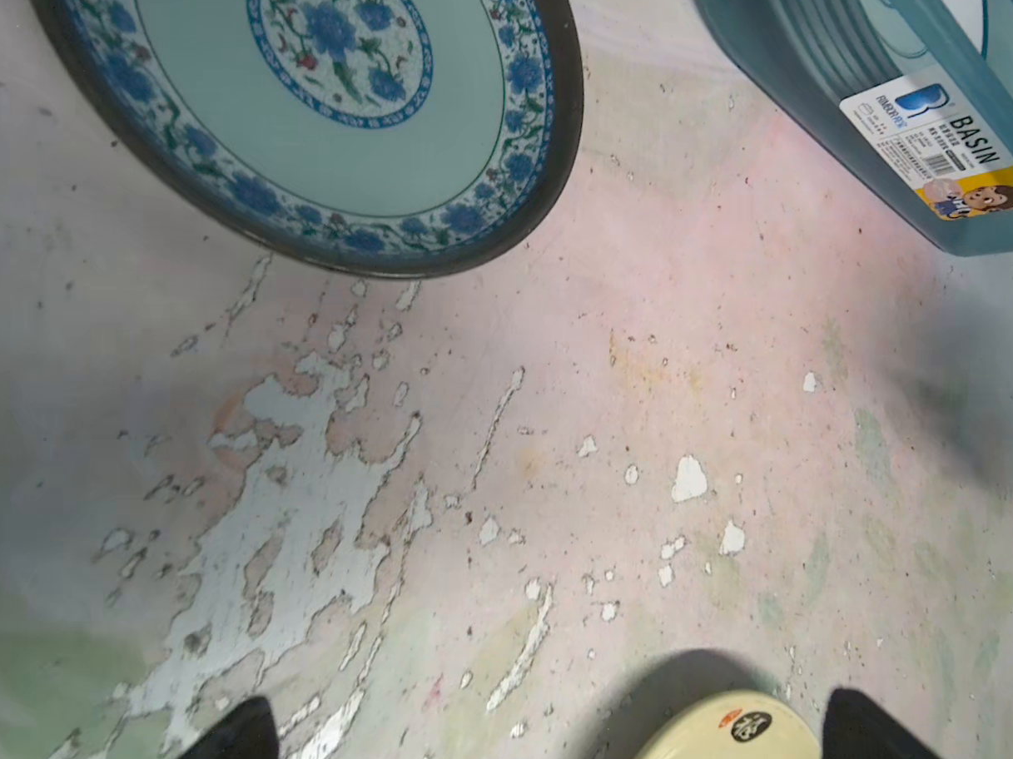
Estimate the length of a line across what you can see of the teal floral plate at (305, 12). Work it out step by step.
Real span ≈ 14.8 cm
Edges: (64, 62), (579, 62)
Span in pixels = 579 - 64 = 515 px
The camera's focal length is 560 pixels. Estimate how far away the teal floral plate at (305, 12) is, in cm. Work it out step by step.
Depth = focal length × real span / span in pixels = 560 × 14.8 / 515 = 16.1 cm
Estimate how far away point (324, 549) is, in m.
0.155
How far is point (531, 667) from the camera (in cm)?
18.6
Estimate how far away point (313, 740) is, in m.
0.149
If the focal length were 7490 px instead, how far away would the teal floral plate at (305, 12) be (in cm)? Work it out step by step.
Depth = focal length × real span / span in pixels = 7490 × 14.8 / 515 = 215.2 cm
